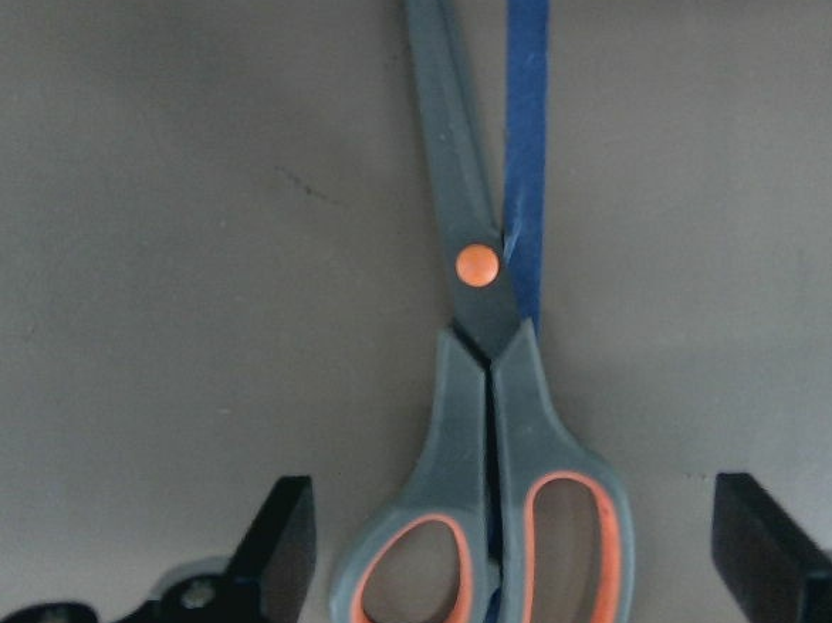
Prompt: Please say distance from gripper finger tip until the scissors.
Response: 1.2 inches

